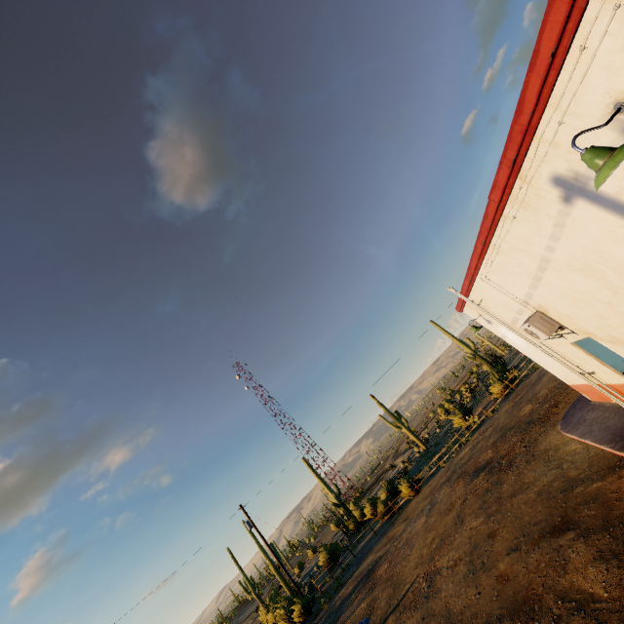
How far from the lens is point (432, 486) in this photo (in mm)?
21047

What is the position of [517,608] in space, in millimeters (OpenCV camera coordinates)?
(4119, 5958, 6262)

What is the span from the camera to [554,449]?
9953 mm

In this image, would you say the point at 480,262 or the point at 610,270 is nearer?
the point at 610,270

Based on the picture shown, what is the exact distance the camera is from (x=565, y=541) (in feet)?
21.2

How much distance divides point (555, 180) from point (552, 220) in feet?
2.74

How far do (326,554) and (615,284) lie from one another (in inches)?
1298

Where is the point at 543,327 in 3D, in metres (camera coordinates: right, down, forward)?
(5.32, 0.35, 7.17)

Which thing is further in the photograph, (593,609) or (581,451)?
(581,451)

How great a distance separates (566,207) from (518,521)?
866 cm

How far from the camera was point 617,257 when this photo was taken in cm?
428

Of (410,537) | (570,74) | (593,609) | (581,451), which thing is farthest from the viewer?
(410,537)

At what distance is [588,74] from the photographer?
2.75 meters

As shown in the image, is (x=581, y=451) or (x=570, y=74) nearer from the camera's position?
(x=570, y=74)

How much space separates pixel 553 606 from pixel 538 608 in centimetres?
38

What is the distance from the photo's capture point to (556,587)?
19.1ft

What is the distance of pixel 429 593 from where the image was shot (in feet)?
31.9

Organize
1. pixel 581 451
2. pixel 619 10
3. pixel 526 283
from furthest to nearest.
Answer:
pixel 581 451 → pixel 526 283 → pixel 619 10

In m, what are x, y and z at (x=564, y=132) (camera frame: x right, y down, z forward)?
(2.69, -1.92, 3.34)

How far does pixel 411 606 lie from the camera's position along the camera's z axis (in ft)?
32.7

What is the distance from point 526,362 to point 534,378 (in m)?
10.8

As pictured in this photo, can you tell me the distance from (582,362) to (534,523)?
13.9 feet

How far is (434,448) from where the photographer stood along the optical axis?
117ft
